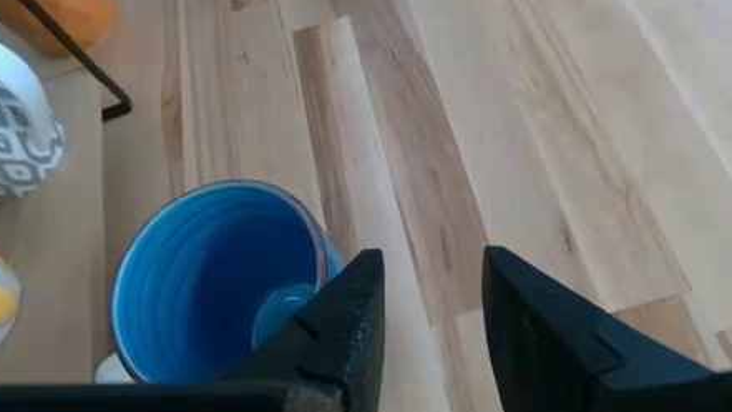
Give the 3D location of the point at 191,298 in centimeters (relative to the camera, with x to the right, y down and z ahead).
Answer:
(-8.0, 4.2, 25.4)

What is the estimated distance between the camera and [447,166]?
32.1cm

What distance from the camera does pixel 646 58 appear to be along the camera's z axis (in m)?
0.322

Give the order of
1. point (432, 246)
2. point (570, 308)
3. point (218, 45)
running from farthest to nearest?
point (218, 45) → point (432, 246) → point (570, 308)

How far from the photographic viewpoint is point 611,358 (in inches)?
2.50

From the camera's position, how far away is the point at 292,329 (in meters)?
0.072

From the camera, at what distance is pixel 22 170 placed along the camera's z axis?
11.78 inches

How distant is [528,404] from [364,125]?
28.0cm

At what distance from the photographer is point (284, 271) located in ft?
0.941

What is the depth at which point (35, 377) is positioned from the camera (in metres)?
0.272

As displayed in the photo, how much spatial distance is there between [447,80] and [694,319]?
0.195m

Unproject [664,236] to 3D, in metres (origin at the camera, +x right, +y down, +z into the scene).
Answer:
(0.157, 0.016, 0.277)

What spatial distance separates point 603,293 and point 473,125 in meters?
0.122

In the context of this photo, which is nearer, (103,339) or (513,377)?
(513,377)

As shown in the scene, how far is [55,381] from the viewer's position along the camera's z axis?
27.0 cm

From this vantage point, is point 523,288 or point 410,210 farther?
point 410,210

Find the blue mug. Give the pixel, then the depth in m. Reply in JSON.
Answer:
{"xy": [216, 286], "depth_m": 0.267}
